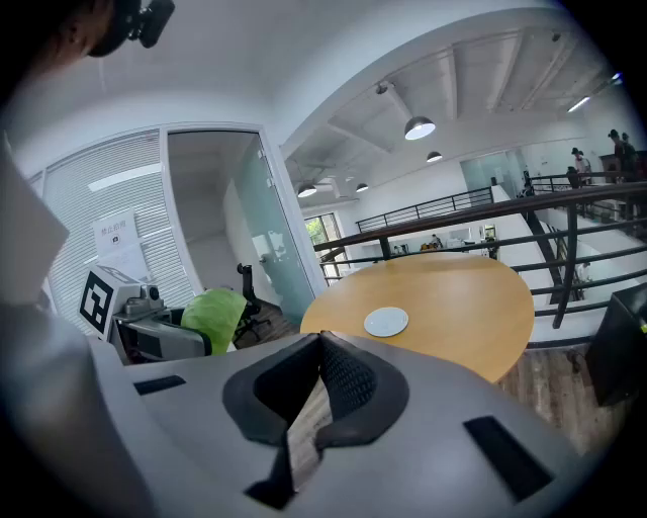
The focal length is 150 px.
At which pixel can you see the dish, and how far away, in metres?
(384, 323), 0.467 metres

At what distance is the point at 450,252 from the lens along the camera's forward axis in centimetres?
81.1

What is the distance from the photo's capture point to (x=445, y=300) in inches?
17.56

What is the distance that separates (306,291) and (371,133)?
5380 millimetres

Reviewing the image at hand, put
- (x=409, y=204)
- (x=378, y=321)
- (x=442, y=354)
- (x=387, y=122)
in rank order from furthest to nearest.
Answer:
(x=409, y=204) > (x=387, y=122) > (x=378, y=321) > (x=442, y=354)

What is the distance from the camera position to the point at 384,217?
6.934m

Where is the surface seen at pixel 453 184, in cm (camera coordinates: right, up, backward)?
(532.5, 281.7, -480.2)

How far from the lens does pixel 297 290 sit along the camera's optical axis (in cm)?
178.0

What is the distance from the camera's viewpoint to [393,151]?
5.424 meters

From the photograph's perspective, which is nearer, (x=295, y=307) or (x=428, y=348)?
(x=428, y=348)

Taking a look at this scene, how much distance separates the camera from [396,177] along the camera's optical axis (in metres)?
6.066

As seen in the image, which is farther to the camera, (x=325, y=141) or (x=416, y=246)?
(x=416, y=246)

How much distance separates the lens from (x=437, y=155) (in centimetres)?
410.0

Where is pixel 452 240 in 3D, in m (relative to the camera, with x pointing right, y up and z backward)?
(4.999, 0.497, -4.864)

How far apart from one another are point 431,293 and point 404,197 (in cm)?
709.2

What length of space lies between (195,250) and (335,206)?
5.830 meters

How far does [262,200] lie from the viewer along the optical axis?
1.715 metres

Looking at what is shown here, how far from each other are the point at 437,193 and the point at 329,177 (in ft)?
15.446
